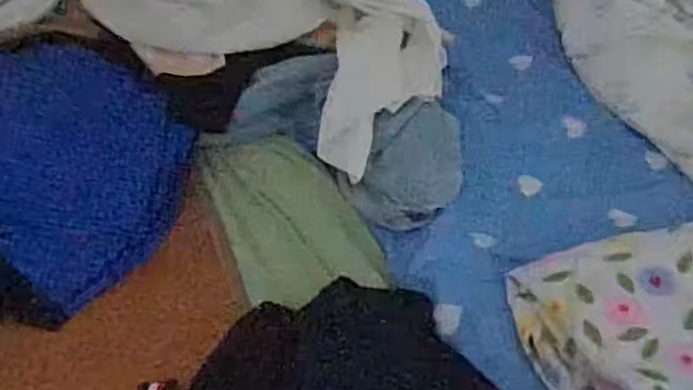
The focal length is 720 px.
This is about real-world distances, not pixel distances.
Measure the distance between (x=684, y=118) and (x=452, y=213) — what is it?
30.9 cm

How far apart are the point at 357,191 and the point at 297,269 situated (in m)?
0.12

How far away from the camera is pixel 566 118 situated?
89.4 centimetres

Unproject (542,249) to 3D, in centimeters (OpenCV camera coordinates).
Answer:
(21.1, 5.8, 75.8)

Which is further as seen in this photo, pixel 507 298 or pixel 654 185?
pixel 654 185

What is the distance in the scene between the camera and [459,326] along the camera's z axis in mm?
716

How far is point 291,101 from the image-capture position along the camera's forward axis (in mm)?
911

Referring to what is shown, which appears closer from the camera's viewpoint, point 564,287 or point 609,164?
point 564,287

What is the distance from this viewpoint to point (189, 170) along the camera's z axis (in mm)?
894

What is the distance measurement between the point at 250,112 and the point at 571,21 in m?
0.46

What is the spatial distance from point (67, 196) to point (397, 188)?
0.39 metres

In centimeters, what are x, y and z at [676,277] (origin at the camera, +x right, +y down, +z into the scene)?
(32.2, 8.0, 68.3)

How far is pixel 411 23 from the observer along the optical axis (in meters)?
0.91

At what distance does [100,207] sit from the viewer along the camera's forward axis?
2.840 ft

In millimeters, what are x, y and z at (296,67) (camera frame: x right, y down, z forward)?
(-61, -165, 924)

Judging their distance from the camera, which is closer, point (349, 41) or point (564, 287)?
point (564, 287)

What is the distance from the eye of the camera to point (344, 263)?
0.79 meters

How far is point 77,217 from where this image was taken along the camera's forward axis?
2.824 feet

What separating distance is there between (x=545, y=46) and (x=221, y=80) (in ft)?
1.46

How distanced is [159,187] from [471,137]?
381 millimetres

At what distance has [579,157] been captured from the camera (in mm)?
856
